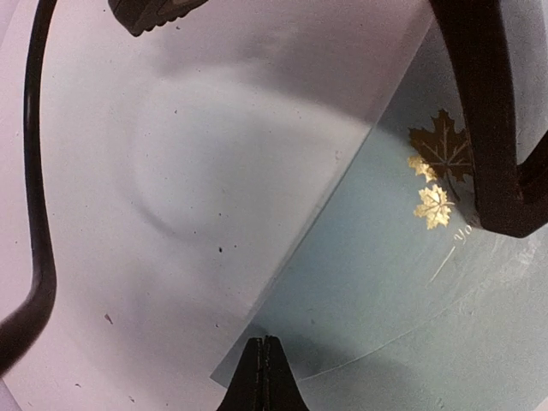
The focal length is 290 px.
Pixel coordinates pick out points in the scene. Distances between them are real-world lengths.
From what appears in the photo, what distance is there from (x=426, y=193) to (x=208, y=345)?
9.6 centimetres

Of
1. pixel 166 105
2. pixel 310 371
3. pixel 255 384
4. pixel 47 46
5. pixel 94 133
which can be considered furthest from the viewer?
pixel 47 46

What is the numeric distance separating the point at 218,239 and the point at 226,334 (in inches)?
1.45

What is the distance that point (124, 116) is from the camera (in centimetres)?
11.9

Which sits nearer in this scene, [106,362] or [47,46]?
[106,362]

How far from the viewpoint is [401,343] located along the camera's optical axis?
7.6 cm

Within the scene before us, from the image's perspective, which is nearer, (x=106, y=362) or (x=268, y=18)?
(x=268, y=18)

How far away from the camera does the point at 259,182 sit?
94mm

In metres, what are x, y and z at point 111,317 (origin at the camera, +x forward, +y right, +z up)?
(0.129, -0.081, -0.061)

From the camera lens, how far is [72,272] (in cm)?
14.3

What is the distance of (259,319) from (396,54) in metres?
0.098

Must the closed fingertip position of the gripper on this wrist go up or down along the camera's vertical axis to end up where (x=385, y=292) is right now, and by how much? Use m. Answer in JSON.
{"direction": "up", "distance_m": 0.026}

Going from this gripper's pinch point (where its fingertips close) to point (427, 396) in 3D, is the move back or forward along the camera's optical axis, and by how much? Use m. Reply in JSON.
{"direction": "back", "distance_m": 0.021}

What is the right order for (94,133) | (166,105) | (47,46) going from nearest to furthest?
(166,105) → (94,133) → (47,46)

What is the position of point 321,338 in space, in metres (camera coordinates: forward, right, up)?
(0.086, 0.018, -0.045)

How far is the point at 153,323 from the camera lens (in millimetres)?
117

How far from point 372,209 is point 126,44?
13.5cm

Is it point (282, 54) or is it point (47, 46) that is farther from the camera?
point (47, 46)

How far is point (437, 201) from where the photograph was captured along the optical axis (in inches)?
2.83

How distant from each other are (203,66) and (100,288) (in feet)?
0.394

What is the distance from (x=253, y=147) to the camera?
3.72 inches

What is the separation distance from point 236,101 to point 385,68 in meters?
0.050

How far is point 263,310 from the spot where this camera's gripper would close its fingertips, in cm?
1.5

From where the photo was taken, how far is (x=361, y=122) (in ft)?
0.264

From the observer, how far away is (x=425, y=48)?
0.231 ft

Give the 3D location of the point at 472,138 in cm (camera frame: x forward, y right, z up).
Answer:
(4.8, 4.2, 1.3)

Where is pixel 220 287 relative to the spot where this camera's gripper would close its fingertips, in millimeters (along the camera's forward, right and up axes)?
(8, -16, 21)
